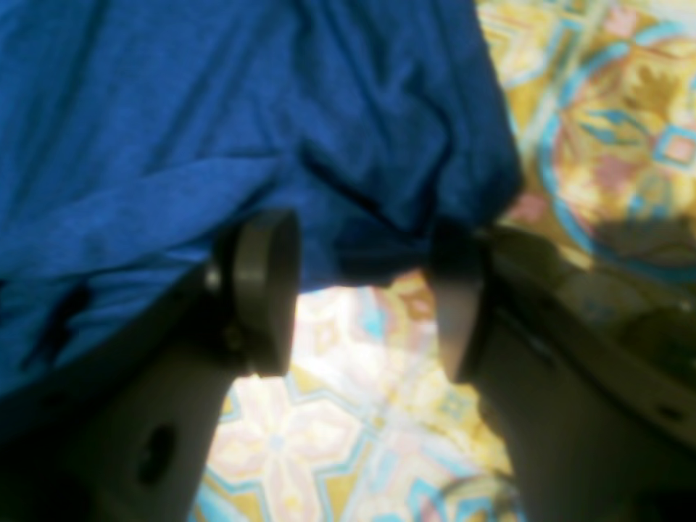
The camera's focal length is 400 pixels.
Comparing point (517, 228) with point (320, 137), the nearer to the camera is point (517, 228).
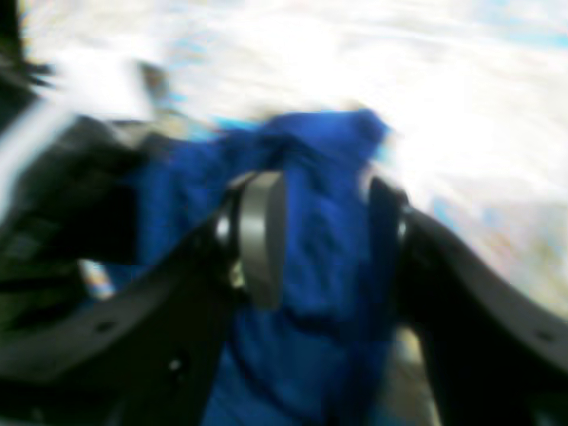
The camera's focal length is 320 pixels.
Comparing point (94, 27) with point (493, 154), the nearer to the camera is point (493, 154).
